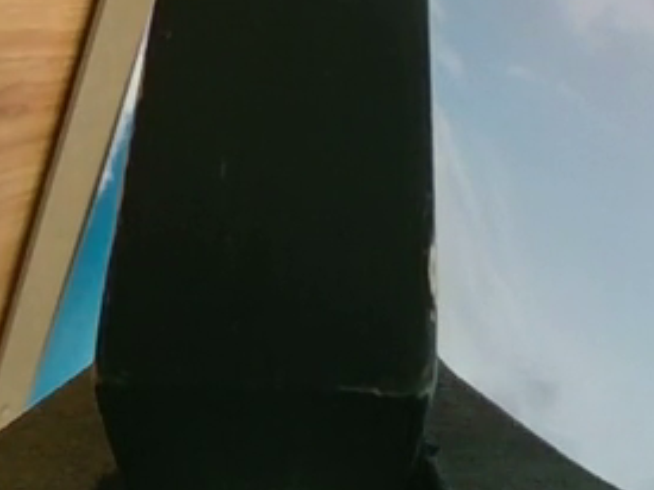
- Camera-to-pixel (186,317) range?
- 6.7 cm.
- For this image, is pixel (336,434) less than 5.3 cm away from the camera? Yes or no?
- No.
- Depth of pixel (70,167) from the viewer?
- 33.5 cm.
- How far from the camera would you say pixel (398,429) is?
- 6.9 cm.
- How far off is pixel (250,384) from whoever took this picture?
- 6.6 cm.
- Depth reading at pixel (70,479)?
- 7.9 cm.
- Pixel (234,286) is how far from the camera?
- 6.9 cm.
